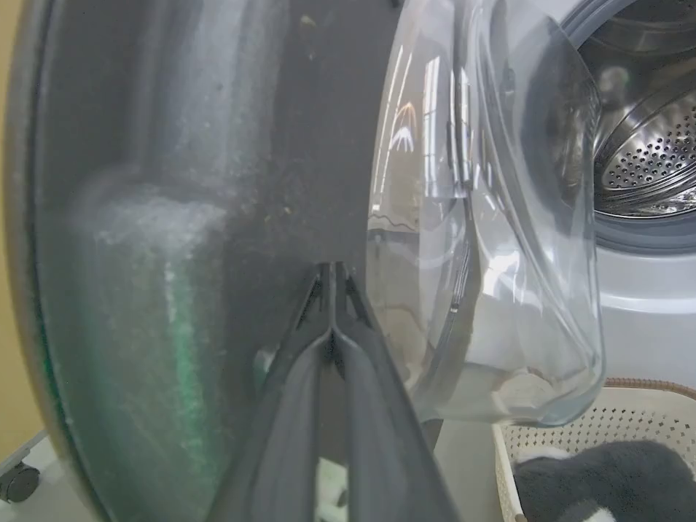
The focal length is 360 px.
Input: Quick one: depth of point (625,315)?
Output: 0.494 metres
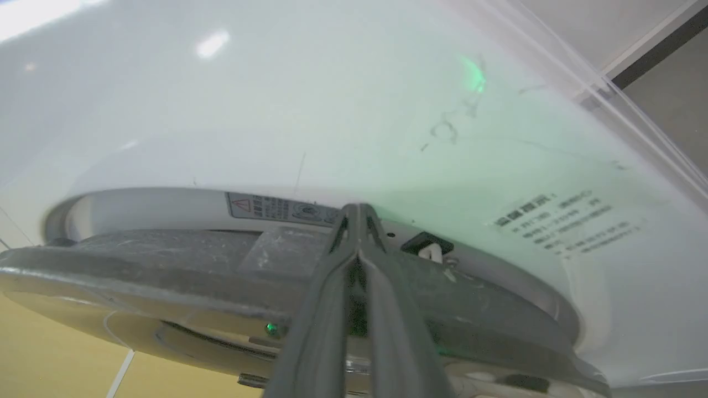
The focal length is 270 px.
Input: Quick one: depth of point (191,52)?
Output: 0.064 metres
